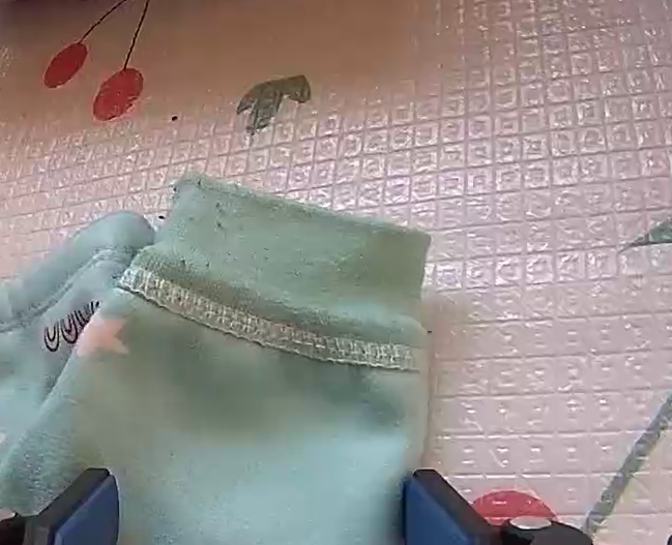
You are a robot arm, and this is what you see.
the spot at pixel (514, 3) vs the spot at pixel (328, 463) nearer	The spot at pixel (328, 463)
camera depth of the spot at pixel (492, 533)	10 centimeters
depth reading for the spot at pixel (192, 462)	14 centimeters
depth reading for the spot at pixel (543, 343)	17 centimeters
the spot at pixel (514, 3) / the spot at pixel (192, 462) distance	16 centimeters
